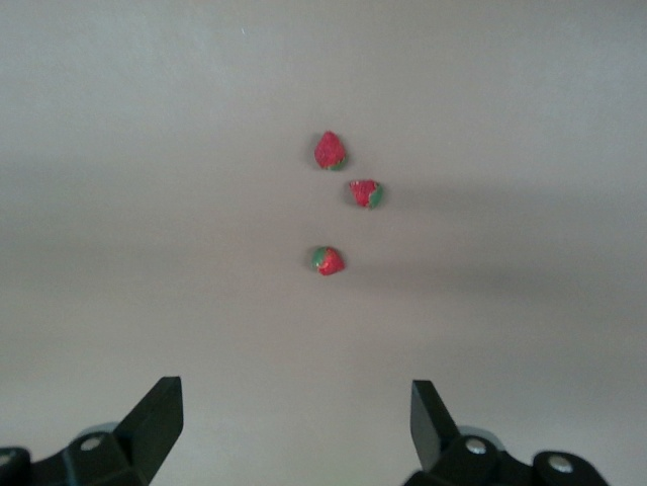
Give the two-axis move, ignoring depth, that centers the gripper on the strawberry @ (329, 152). Translate 1.6 cm to the right and 12.6 cm up.
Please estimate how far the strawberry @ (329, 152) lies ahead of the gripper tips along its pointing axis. The strawberry @ (329, 152): 25.7 cm.
